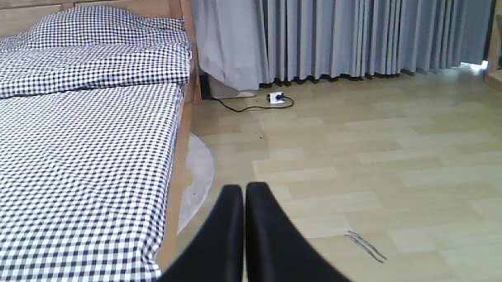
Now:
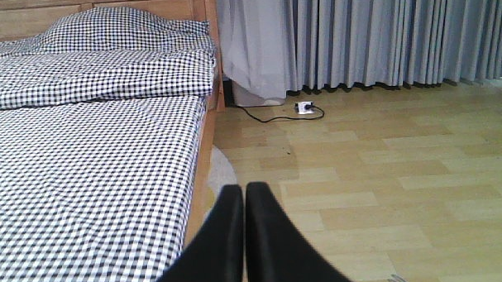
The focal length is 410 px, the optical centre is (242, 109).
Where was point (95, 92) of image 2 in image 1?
[82, 81]
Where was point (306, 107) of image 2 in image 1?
[277, 98]
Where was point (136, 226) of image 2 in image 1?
[127, 180]
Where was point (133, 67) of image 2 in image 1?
[116, 58]
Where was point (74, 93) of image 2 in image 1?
[62, 83]
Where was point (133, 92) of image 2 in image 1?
[117, 80]
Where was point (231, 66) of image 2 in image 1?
[206, 60]
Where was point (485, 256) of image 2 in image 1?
[427, 213]
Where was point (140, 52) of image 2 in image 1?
[121, 46]
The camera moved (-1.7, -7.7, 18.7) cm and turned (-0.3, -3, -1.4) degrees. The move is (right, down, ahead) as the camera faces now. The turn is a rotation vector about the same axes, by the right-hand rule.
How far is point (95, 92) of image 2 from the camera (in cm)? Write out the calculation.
Same point in image 1: (82, 81)
Lens distortion: small
Without the rotation = (82, 81) rotated by (0.3, 3, 1.4) degrees = (107, 76)
Disparity in y = 76 - 92 = -16 px
Pixels from centre = 76 - 109 = -33 px
Depth = (focal length · move down - pixels from centre · move ahead) / disparity = (410 · (-7.7) - (-33) · 18.7) / (-16) = (-3157 - (-617.1)) / (-16) = -2539.9 / (-16) = 158.7 cm
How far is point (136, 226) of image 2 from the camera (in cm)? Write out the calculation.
Same point in image 1: (127, 180)
Lens distortion: small
Without the rotation = (127, 180) rotated by (0.3, 3, 1.4) degrees = (148, 174)
Disparity in y = 174 - 226 = -52 px
Pixels from centre = 174 - 109 = 65 px
Depth = (focal length · move down - pixels from centre · move ahead) / disparity = (410 · (-7.7) - 65 · 18.7) / (-52) = (-3157 - 1215.5) / (-52) = -4372.5 / (-52) = 84.1 cm
